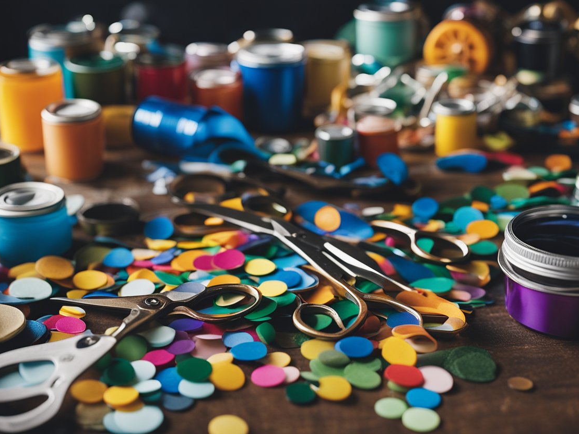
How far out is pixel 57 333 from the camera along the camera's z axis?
1.66 feet

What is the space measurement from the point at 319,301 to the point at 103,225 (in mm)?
227

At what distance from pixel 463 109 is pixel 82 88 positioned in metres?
0.45

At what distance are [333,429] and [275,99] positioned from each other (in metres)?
0.54

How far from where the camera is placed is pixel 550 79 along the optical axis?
0.93 m

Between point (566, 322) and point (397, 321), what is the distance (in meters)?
0.11

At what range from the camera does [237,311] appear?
1.68ft

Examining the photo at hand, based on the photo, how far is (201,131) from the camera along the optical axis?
0.79 metres

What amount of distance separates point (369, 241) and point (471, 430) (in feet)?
0.79

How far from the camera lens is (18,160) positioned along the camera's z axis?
0.70 m

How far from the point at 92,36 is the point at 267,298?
53 cm

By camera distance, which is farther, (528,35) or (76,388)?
(528,35)

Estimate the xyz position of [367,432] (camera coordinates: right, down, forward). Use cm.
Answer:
(4, 12, 41)

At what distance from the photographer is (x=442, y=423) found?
42 cm

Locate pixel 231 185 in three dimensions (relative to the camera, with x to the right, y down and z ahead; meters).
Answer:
(-0.06, -0.03, 0.73)

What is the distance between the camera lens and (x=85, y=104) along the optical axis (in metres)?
0.77

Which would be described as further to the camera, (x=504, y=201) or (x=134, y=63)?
(x=134, y=63)

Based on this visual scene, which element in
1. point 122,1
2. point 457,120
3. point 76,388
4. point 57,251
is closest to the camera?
point 76,388

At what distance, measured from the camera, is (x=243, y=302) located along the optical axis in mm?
532

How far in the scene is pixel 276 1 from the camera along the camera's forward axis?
3.96 ft

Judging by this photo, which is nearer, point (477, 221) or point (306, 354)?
point (306, 354)

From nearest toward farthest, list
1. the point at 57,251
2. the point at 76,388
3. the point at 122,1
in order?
the point at 76,388 < the point at 57,251 < the point at 122,1

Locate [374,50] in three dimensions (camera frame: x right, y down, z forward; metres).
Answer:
(0.12, -0.23, 0.99)
